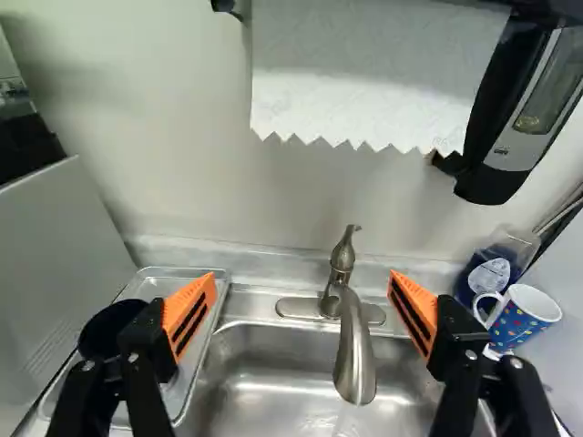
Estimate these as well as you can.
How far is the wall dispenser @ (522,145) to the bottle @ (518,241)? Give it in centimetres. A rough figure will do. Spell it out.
Twenty-eight centimetres.

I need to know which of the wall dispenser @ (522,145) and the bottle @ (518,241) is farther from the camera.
The bottle.

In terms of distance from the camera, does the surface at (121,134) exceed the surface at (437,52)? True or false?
True.

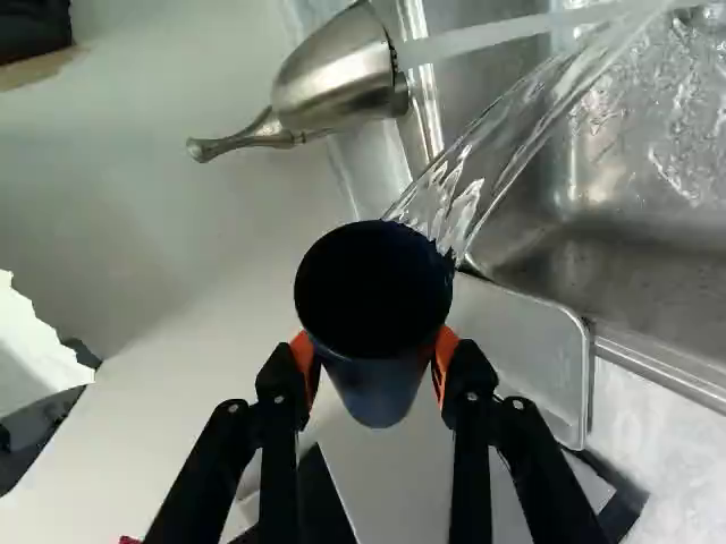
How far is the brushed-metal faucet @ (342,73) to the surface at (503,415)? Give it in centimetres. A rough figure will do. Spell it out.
Eighteen centimetres.

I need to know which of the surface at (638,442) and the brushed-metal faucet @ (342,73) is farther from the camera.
The surface at (638,442).

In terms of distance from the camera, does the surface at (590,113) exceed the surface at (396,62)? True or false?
True.

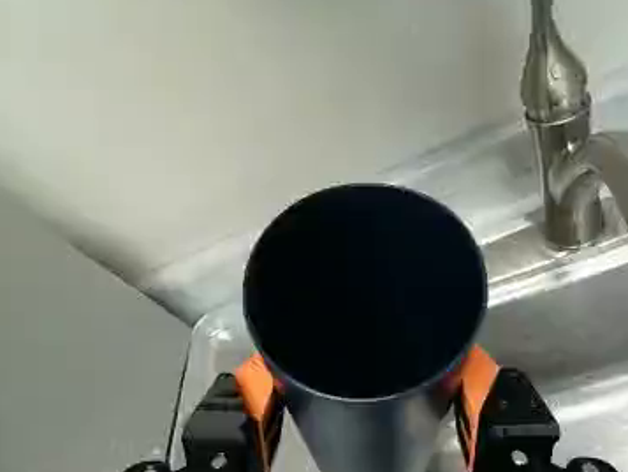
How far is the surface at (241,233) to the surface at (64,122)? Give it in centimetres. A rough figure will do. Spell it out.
Twenty-one centimetres.

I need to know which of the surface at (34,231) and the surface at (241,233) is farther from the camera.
The surface at (241,233).

